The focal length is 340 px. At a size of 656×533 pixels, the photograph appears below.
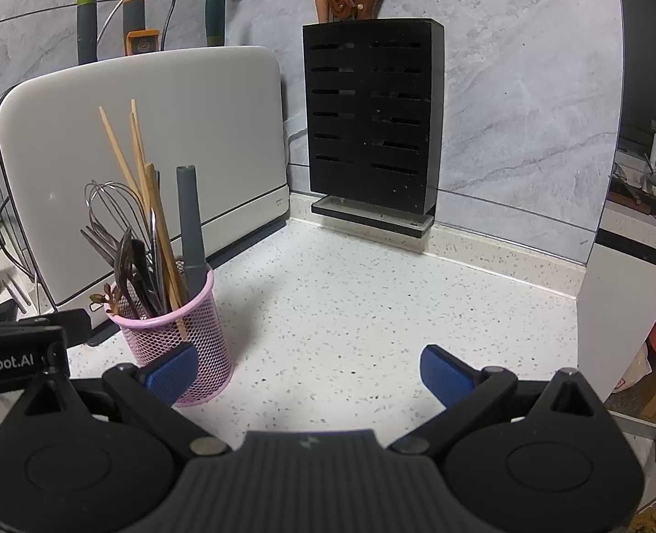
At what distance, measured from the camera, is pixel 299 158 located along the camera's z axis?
0.473 meters

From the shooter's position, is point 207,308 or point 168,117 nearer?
point 207,308

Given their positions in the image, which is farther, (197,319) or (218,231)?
(218,231)

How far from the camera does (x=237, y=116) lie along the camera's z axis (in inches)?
14.90

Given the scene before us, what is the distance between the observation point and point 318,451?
51 mm

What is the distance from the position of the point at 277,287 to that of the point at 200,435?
0.953 ft

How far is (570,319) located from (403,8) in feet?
1.267

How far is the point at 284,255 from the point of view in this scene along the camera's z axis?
41.0cm

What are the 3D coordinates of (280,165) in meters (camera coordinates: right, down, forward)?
(-0.066, -0.141, 0.460)

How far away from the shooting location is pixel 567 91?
0.816 ft

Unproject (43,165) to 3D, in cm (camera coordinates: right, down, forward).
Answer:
(-23.8, -8.6, 20.7)

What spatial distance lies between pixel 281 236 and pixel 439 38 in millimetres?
317

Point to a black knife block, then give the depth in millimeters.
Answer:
(374,123), 352 millimeters

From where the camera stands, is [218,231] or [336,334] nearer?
[336,334]

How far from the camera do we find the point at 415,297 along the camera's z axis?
33.1 cm

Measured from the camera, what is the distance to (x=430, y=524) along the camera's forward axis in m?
0.035

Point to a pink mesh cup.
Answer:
(182,341)

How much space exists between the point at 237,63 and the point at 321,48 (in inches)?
3.99

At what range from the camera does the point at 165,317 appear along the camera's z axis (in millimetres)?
189
